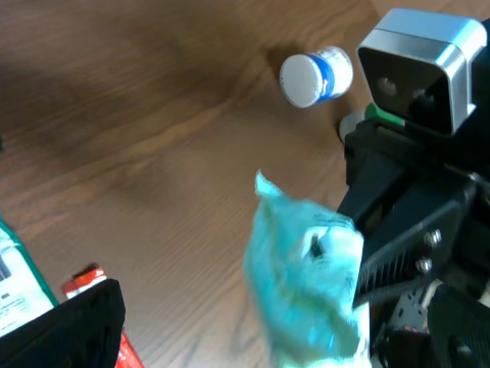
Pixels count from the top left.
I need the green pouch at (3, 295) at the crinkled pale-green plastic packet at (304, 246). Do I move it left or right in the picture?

right

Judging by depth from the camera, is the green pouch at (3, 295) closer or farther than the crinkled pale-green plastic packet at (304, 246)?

farther

